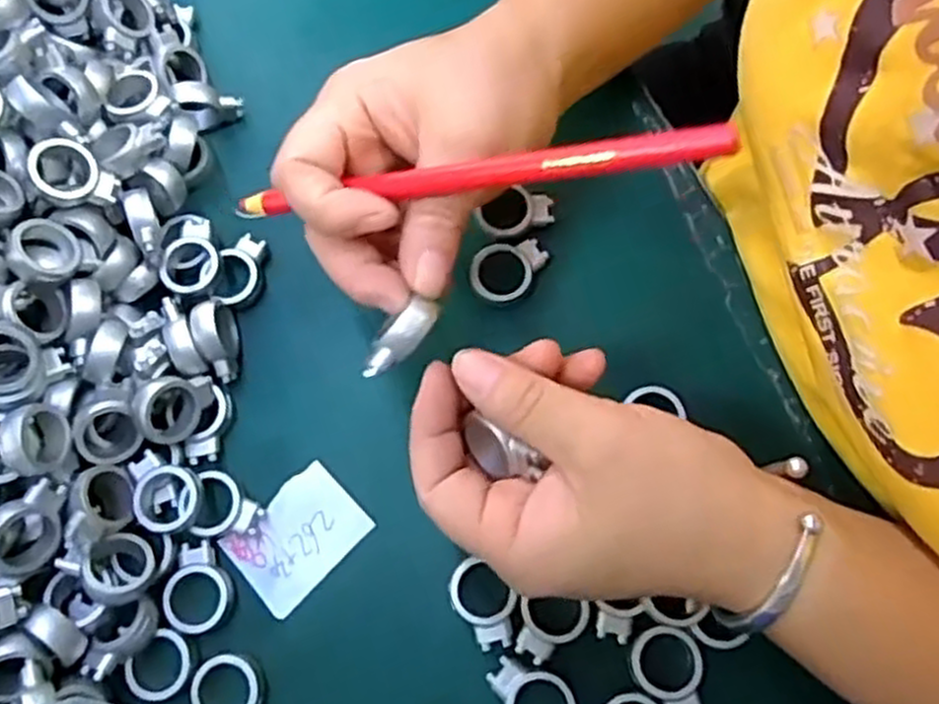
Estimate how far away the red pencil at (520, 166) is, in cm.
24.9
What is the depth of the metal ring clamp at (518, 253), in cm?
33.5
